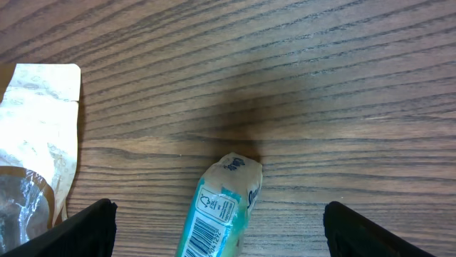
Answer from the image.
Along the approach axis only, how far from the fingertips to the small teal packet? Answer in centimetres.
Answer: 0.5cm
